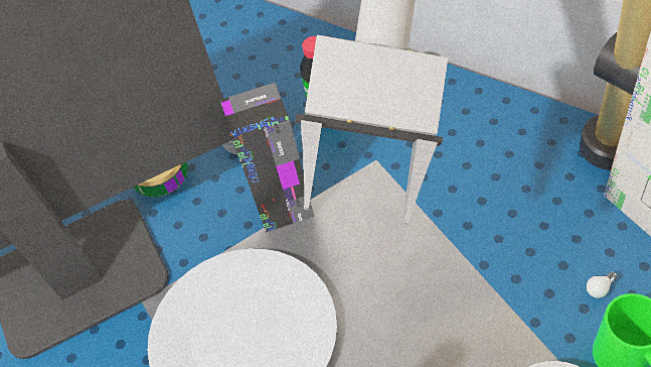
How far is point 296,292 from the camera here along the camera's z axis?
100.3 cm

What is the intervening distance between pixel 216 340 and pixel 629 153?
56.1 centimetres

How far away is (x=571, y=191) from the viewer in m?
1.051

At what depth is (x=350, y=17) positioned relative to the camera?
1.300 m

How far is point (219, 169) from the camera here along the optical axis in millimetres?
1151

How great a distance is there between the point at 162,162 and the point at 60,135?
0.141 metres

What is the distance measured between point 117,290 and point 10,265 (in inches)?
6.52

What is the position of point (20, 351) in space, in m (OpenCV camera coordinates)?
(-0.388, 0.214, 1.006)

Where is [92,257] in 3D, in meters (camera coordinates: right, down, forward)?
(-0.318, 0.101, 1.077)

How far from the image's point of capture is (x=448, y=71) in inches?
47.55

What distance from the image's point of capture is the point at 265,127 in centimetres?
91.5

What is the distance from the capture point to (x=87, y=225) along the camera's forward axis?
3.641ft

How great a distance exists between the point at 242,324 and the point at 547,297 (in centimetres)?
38.6

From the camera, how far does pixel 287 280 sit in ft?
3.327

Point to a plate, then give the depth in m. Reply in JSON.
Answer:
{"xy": [240, 332], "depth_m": 0.987}
